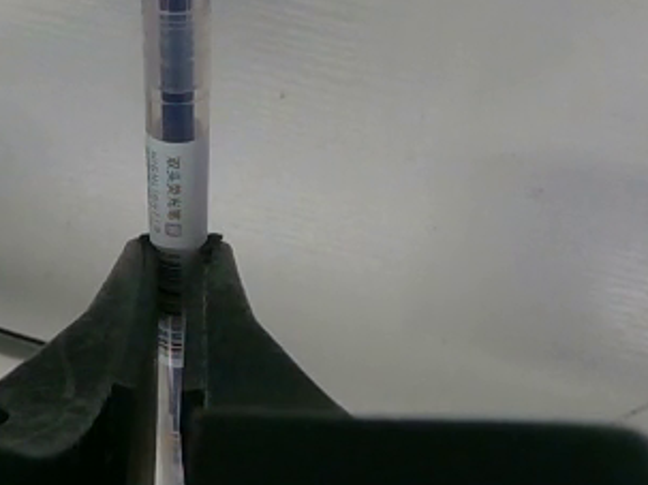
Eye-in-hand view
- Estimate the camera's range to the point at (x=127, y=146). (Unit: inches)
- 13.6 in.
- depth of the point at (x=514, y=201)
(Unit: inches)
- 12.5 in.
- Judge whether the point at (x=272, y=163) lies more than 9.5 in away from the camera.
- Yes.
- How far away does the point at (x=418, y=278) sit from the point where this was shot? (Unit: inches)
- 13.3 in.
